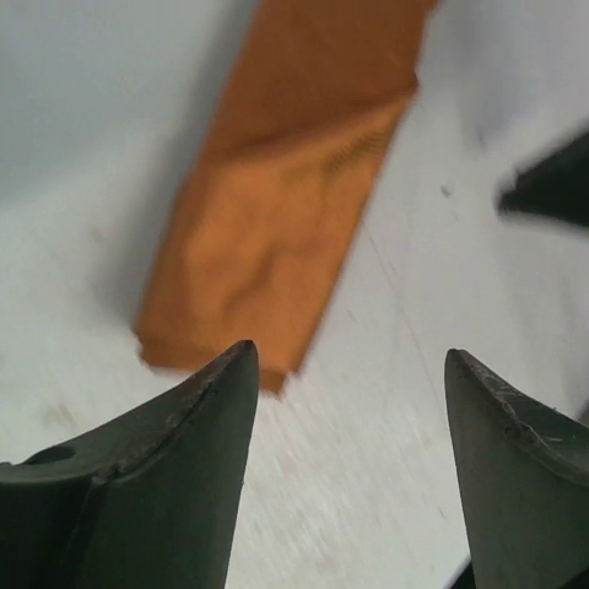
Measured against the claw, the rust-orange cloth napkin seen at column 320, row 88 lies left.
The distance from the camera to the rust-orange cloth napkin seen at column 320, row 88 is 24.0cm.
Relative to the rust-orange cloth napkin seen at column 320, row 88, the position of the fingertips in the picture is lower.
